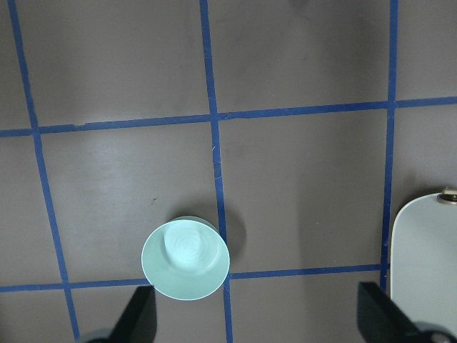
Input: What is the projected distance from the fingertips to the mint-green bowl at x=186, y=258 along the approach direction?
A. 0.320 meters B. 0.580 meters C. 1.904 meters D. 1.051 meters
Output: A
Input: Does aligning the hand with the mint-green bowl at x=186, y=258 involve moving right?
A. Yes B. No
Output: B
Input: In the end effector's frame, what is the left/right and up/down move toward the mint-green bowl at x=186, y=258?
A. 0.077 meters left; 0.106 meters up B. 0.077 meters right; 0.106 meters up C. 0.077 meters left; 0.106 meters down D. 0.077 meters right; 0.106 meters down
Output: C
